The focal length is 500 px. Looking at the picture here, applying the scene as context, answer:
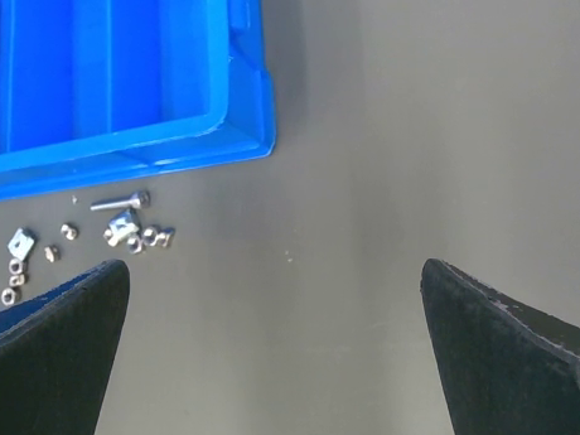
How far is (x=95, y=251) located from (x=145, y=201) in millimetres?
57

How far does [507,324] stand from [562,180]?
211 mm

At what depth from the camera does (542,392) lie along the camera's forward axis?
0.08m

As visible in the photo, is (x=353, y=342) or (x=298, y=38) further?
(x=298, y=38)

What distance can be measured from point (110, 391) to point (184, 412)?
6.2cm

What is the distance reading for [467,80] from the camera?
29.3 centimetres

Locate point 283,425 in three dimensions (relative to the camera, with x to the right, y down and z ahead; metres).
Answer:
(-0.004, 0.130, 0.310)

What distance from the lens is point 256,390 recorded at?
0.32m

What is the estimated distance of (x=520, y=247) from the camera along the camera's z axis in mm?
274

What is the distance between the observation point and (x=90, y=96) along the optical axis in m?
0.38

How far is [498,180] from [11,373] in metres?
0.26

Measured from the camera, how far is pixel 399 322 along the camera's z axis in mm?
293

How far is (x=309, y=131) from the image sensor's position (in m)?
0.32

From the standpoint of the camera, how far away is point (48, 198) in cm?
39.1

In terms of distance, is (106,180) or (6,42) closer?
(106,180)

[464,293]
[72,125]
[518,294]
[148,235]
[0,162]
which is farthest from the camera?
[72,125]

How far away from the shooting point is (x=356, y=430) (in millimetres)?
295

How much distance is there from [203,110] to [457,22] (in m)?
0.17

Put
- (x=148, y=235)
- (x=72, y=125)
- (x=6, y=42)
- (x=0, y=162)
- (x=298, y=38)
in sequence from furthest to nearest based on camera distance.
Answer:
1. (x=6, y=42)
2. (x=72, y=125)
3. (x=148, y=235)
4. (x=298, y=38)
5. (x=0, y=162)

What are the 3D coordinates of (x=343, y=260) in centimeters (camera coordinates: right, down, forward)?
(3.3, 2.6, 30.7)

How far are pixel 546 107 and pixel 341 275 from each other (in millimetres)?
153

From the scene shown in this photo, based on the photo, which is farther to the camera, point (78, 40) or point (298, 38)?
point (78, 40)

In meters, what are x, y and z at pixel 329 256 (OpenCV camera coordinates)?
(0.025, 0.024, 0.311)
